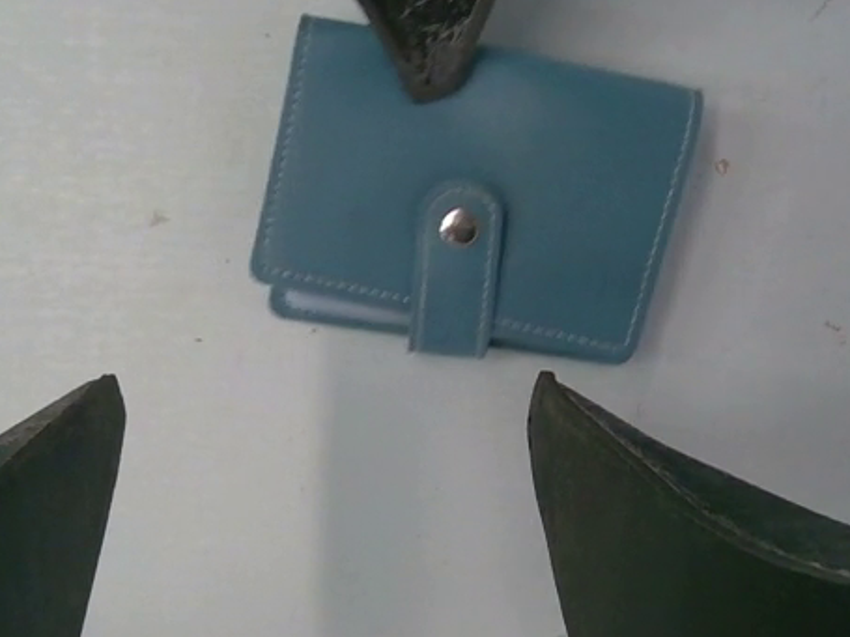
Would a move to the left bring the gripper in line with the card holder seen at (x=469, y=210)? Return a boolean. False
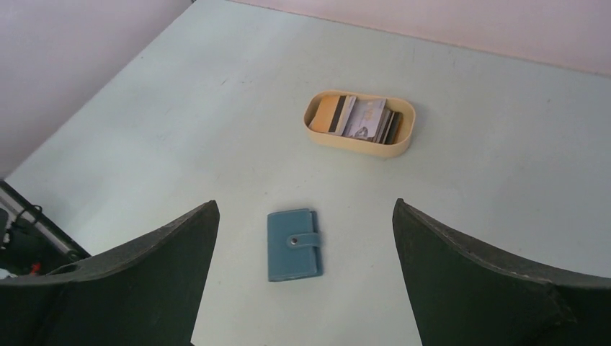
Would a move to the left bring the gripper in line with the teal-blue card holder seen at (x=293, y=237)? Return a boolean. True
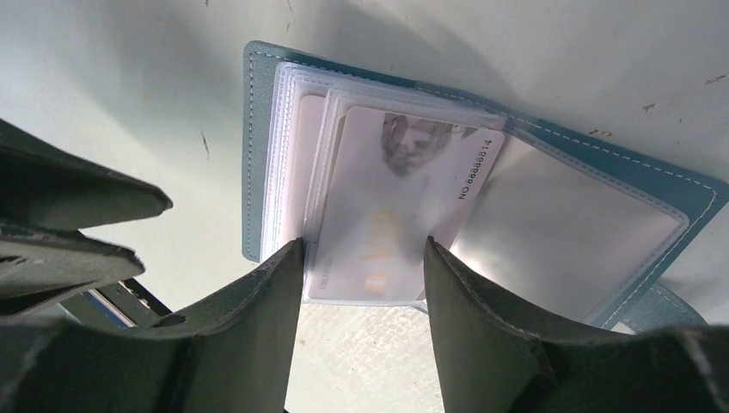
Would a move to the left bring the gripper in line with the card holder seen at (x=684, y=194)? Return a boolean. False
